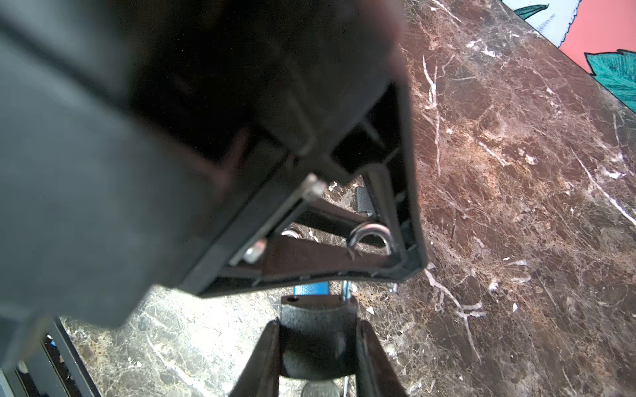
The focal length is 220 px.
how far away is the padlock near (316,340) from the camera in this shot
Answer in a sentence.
Judging by eye, the padlock near (316,340) is 7.9 cm from the camera.

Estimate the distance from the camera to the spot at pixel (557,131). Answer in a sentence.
Judging by eye, the spot at pixel (557,131) is 30.2 cm from the camera.

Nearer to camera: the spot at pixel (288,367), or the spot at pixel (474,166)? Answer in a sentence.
In this photo, of the spot at pixel (288,367) and the spot at pixel (474,166), the one closer to the camera is the spot at pixel (288,367).

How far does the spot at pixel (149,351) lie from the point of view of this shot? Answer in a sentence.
The camera depth at the spot at pixel (149,351) is 23.1 cm.

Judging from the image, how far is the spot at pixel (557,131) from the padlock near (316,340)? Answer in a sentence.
The straight-line distance between the spot at pixel (557,131) and the padlock near (316,340) is 42.0 cm.

